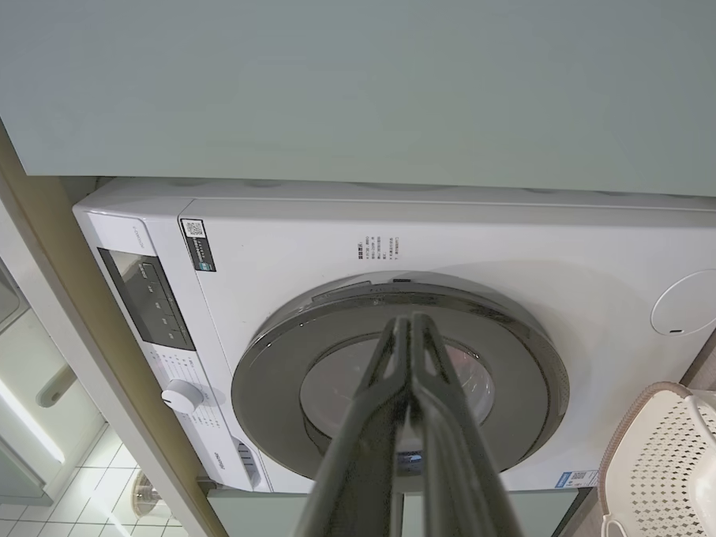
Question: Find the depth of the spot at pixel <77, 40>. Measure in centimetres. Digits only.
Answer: 35.6

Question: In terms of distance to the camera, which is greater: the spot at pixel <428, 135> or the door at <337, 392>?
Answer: door at <337, 392>

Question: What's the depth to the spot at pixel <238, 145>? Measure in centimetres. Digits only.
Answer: 38.8

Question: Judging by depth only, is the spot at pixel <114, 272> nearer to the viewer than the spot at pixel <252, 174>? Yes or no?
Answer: no

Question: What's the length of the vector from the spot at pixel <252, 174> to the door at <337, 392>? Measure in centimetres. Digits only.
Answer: 33.7

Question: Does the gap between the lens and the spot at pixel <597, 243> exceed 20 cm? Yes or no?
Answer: yes

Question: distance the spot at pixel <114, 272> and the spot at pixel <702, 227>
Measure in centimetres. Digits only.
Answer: 70.6

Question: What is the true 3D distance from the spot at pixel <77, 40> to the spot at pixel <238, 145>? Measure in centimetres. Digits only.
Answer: 15.9

